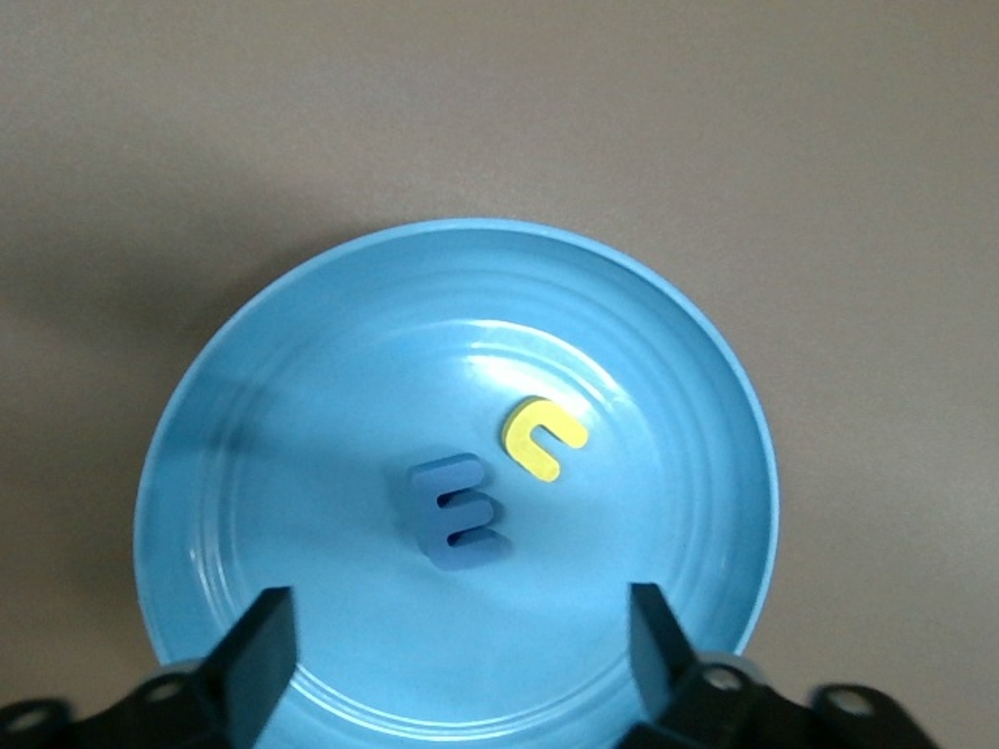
What is the two-direction offset between the gripper axis and the yellow u-shaped letter located at (x=525, y=425) (metres)? -> right 0.018, up 0.041
Looking down the gripper's axis, how far ahead of the tips is the yellow u-shaped letter located at (x=525, y=425) (metres)? Number only. -> 0.034
